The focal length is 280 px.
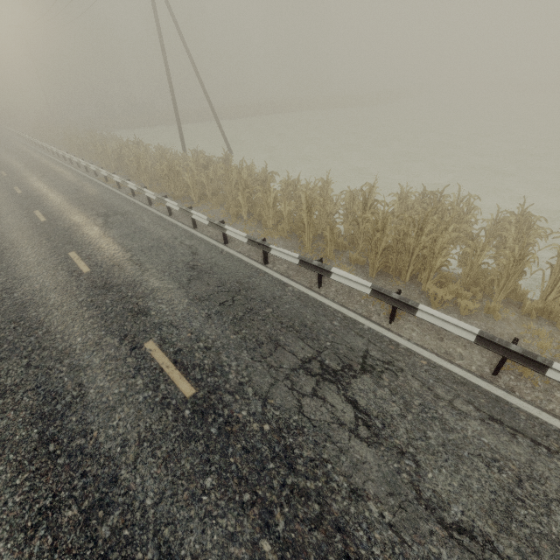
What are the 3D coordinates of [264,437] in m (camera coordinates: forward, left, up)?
(4.22, 0.23, -2.37)

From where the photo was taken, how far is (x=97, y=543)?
11.0 feet

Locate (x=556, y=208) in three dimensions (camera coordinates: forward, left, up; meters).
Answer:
(12.26, -12.12, 3.12)

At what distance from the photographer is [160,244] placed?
31.4 feet

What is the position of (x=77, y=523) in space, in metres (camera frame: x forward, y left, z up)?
(3.53, 2.55, -3.07)

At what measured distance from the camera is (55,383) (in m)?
5.21

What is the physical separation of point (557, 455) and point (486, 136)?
1191 inches

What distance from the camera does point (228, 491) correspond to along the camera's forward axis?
12.1ft

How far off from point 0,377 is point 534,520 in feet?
28.7

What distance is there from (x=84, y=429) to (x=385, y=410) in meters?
4.83

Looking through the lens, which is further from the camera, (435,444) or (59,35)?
(59,35)

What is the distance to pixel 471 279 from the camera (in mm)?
7086

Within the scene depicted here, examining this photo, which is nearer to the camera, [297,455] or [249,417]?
[297,455]

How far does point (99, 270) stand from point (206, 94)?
1716 cm

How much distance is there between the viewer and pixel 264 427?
4.34 metres

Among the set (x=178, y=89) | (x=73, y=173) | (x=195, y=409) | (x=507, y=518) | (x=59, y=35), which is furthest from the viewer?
(x=178, y=89)

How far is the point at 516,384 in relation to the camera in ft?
16.3

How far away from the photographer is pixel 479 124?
30.0 meters

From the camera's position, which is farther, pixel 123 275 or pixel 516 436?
pixel 123 275

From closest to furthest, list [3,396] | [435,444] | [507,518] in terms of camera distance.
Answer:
[507,518] → [435,444] → [3,396]

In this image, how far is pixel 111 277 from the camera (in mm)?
7961
